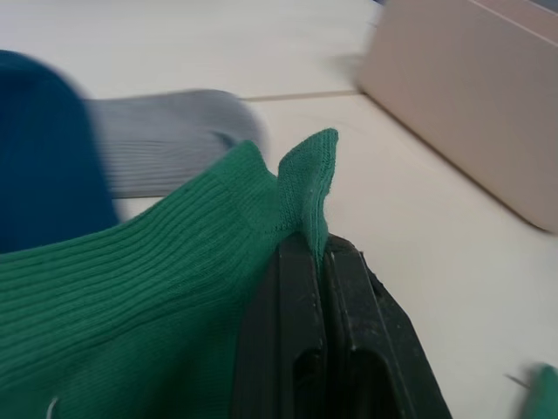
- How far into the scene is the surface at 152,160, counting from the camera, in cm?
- Roughly 19.5 centimetres.
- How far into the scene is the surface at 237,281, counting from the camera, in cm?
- Roughly 10.0 centimetres.
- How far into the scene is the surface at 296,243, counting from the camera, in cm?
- Roughly 7.8 centimetres.
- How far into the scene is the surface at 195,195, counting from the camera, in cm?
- Roughly 10.8 centimetres.
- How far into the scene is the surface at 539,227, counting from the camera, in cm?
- Roughly 24.0 centimetres.
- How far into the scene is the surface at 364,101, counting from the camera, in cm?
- Roughly 32.2 centimetres.
